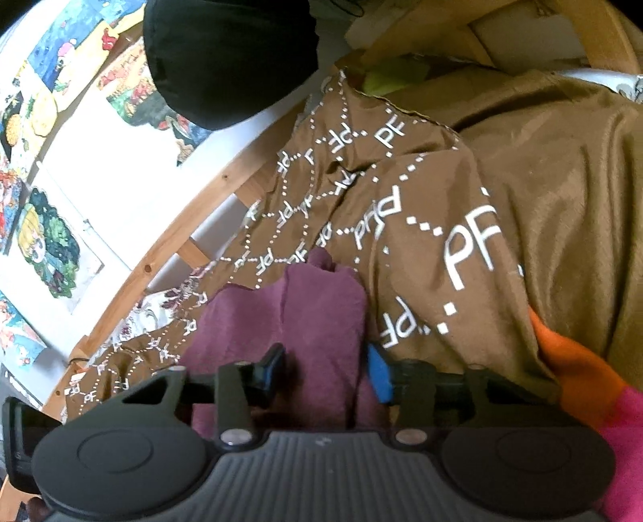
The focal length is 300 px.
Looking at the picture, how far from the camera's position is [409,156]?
18.9 cm

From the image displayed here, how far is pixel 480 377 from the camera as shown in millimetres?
79

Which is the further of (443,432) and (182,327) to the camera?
(182,327)

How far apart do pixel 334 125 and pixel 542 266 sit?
0.946ft

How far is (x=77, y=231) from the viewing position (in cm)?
60.3

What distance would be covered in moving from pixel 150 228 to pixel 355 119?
595mm

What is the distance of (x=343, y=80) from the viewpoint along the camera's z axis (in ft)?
0.924

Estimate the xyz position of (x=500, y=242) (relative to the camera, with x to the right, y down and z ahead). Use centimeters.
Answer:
(6.3, -1.3, 9.4)

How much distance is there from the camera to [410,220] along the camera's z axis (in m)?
0.141

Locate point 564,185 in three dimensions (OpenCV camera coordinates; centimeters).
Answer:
(8.5, -3.3, 7.7)

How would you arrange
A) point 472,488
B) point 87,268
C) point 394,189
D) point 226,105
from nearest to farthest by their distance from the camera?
point 472,488 < point 394,189 < point 226,105 < point 87,268

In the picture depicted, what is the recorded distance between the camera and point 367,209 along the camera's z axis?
0.251m

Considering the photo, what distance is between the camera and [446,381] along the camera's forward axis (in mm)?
83

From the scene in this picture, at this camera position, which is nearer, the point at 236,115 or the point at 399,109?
the point at 399,109

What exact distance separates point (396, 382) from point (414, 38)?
1.380 ft

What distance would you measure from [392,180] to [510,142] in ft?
0.295

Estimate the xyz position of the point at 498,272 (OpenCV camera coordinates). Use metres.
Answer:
(0.060, -0.002, 0.091)

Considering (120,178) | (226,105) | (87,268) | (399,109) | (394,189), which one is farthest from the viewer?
(87,268)

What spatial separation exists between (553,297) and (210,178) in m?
0.684

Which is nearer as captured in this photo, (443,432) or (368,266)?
(443,432)

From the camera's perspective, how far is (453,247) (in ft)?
0.362

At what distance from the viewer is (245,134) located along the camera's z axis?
1.947 feet
